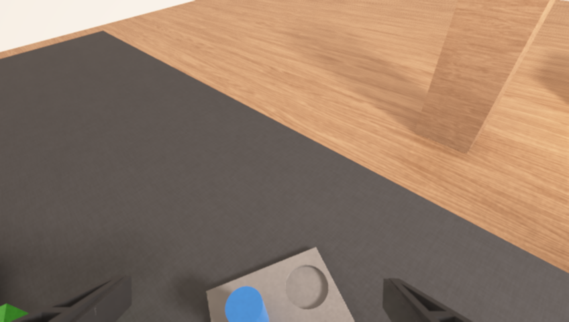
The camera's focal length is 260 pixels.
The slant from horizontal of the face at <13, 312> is 90°.
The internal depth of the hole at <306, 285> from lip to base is 0.5 centimetres.
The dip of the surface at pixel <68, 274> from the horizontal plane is 0°.
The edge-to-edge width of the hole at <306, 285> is 4.1 centimetres.
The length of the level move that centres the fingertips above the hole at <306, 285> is 6.2 centimetres.
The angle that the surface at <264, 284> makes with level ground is 0°.
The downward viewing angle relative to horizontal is 43°.
